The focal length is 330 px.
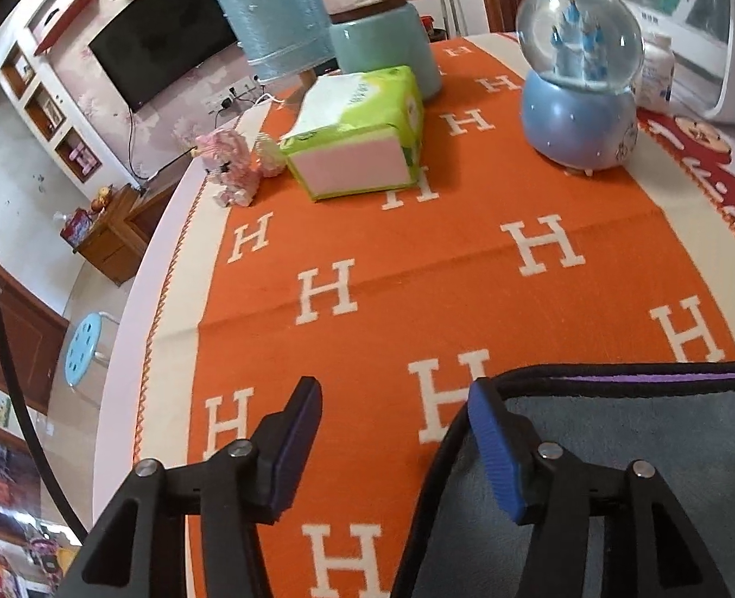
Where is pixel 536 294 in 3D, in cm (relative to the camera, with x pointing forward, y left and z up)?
(17.7, -9.8, 0.3)

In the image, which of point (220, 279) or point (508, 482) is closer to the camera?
point (508, 482)

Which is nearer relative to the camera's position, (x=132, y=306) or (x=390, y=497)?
(x=390, y=497)

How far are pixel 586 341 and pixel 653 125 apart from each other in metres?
0.282

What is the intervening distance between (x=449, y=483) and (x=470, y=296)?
0.351 feet

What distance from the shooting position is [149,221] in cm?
175.6

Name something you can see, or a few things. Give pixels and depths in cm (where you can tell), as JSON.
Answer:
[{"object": "blue snow globe", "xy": [581, 80], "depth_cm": 16.0}, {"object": "lamp", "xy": [274, 14]}, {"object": "grey towel", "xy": [692, 476]}, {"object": "green tissue pack", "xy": [361, 134], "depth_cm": 22.4}]

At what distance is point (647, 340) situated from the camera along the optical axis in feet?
0.447

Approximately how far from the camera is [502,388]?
143mm

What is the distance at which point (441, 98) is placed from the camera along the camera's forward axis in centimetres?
33.6

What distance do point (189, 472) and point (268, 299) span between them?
182mm

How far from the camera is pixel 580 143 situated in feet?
0.619

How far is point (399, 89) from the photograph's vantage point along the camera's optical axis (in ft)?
0.802

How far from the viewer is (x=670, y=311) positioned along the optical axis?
137mm

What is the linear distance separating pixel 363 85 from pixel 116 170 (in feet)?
7.664

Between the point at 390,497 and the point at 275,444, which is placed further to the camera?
the point at 390,497

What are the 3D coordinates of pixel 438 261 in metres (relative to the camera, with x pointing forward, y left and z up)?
(0.212, -0.046, 0.024)

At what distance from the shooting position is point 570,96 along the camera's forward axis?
17.0cm
